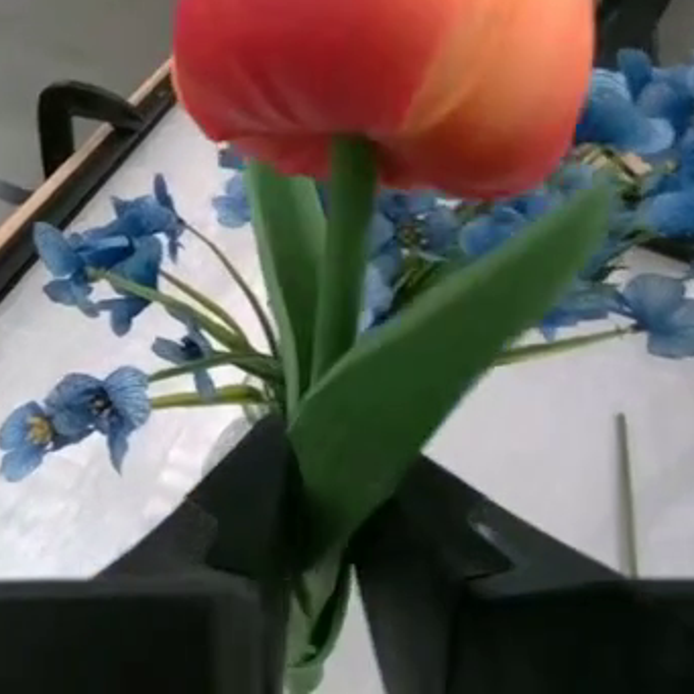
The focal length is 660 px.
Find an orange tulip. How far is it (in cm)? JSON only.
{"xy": [383, 64], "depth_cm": 6.8}
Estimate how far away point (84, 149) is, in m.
0.589
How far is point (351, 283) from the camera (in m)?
0.086
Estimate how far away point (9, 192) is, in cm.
175.7
